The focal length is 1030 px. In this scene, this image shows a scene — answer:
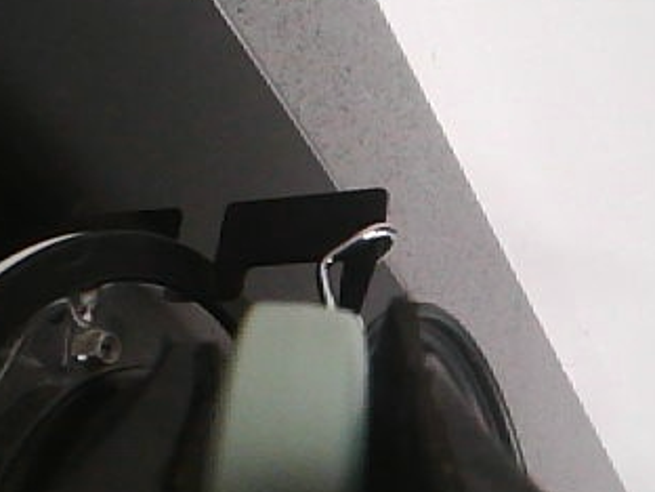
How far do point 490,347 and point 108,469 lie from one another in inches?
18.19

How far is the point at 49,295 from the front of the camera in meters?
0.22

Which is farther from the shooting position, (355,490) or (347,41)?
(347,41)

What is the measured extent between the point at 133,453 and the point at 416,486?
2.6 centimetres

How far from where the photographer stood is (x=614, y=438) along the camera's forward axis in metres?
0.73

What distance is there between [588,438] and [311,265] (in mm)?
500

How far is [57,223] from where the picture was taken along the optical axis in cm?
25.1

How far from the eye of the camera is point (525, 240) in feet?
1.82

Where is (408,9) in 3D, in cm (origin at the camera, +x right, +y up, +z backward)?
(3.4, 10.0, -43.2)

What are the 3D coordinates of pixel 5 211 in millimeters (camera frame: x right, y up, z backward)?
(-74, 8, -235)

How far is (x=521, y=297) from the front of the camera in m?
0.59

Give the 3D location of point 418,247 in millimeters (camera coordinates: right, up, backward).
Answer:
(41, 0, -459)

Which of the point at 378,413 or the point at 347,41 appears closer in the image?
the point at 378,413

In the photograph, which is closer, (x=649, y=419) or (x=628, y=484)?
(x=649, y=419)

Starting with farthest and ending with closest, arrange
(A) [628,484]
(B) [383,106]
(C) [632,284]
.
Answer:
(A) [628,484] > (C) [632,284] > (B) [383,106]

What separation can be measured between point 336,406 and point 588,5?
0.34 m

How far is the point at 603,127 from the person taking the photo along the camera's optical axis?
464mm

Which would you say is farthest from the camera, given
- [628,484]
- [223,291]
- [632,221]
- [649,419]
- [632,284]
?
[628,484]

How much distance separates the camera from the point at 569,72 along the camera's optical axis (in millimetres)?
440

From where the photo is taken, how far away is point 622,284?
56.9 centimetres

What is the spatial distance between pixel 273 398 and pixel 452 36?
356 mm

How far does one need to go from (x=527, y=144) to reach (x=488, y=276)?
0.09 metres

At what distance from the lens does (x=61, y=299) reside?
22.8cm
